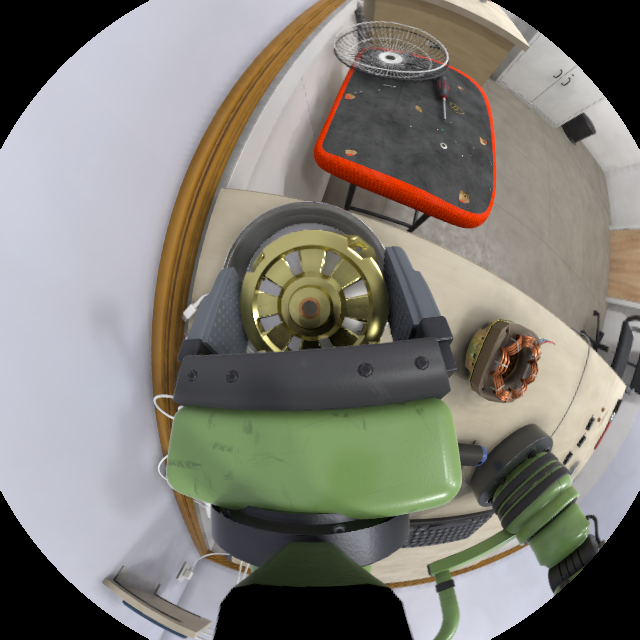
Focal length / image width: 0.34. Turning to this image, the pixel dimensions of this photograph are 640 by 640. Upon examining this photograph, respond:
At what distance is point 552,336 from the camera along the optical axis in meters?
0.196

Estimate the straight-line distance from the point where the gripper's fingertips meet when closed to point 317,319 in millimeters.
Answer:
30

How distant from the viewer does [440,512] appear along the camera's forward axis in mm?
274

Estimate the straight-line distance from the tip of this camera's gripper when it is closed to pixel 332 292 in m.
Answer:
0.023

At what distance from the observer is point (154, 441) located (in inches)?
9.09

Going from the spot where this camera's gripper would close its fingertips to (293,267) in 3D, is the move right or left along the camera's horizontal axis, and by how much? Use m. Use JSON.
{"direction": "left", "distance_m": 0.020}

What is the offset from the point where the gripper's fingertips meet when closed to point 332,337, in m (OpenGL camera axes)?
(0.012, -0.034, 0.010)

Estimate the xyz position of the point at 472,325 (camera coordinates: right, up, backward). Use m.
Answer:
(0.174, -0.006, -0.207)

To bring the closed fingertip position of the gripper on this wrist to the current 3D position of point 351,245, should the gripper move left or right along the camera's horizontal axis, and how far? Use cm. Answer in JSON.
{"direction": "right", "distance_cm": 2.5}

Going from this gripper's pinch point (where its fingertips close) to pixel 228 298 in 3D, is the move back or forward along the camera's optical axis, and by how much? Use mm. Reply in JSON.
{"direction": "back", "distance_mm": 18}

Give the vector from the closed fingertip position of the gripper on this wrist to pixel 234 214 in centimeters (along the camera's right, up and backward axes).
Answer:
(-8.8, 9.1, -7.7)

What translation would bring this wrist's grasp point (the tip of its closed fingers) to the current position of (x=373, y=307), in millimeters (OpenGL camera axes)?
(33, -18, 16)

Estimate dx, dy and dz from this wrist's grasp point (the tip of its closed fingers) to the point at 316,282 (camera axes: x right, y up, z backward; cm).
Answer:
(0.3, -0.5, 1.7)

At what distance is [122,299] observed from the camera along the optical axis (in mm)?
150

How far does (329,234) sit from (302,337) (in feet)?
0.188

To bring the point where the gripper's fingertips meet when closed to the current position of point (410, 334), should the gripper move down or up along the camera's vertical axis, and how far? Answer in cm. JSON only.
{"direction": "down", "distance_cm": 3.0}

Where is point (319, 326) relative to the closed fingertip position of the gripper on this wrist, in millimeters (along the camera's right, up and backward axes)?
(5, -28, 17)

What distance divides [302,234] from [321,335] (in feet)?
0.180

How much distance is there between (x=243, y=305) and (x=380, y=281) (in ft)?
0.251

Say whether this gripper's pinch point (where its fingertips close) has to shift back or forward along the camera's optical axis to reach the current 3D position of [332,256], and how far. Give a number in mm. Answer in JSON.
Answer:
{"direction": "forward", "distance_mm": 67}
